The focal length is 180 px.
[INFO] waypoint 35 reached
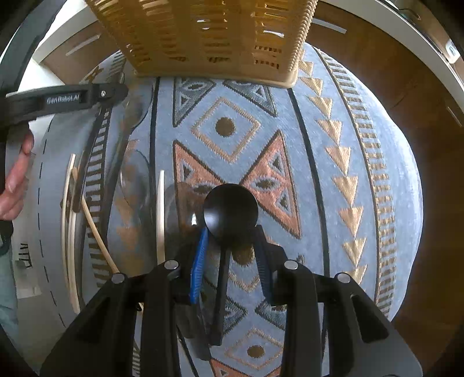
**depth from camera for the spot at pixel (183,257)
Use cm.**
Estimated at 8.2cm.

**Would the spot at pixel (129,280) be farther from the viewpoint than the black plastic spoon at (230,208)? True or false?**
false

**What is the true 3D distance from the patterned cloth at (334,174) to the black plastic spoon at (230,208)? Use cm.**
It comes to 9.0cm.

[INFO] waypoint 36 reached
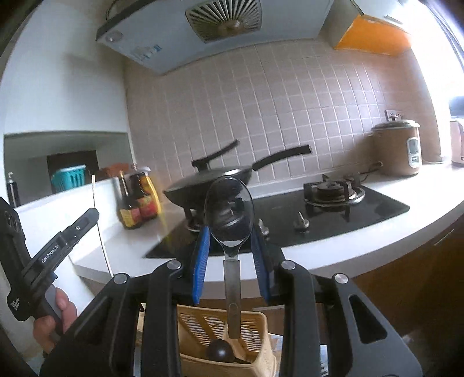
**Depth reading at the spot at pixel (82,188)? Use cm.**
Its depth is about 54.1cm.

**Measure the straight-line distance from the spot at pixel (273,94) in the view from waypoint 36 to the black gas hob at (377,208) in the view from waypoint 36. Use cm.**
Around 65.5cm, point to point.

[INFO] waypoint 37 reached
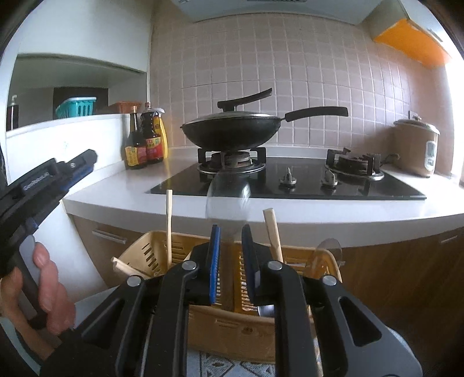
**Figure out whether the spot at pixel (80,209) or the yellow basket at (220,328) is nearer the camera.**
Going with the yellow basket at (220,328).

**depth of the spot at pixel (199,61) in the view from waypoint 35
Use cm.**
Around 13.3cm.

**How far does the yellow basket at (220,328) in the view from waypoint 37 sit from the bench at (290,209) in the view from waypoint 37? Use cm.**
Just about 22.6cm.

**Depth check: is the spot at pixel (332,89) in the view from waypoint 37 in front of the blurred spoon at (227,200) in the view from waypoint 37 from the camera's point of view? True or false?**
false

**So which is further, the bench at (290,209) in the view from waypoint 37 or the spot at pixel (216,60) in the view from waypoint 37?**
The spot at pixel (216,60) in the view from waypoint 37 is more distant.

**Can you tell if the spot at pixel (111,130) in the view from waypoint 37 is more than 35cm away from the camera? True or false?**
true

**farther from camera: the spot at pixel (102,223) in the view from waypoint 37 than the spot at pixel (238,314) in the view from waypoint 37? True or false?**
true

